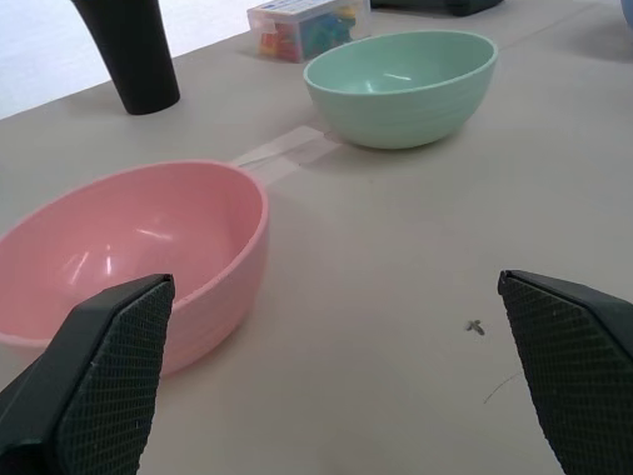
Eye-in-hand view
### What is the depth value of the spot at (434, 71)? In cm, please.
Looking through the camera, the spot at (434, 71) is about 41.7cm away.

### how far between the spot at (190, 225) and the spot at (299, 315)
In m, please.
Taking depth into account, the spot at (190, 225) and the spot at (299, 315) are 0.095m apart.

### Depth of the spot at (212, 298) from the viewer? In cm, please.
The range from the camera to the spot at (212, 298) is 19.5cm.

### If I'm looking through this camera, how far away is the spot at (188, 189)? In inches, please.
The spot at (188, 189) is at a depth of 11.4in.

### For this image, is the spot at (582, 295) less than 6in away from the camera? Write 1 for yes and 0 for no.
1

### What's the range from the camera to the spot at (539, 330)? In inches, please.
The spot at (539, 330) is at a depth of 3.6in.

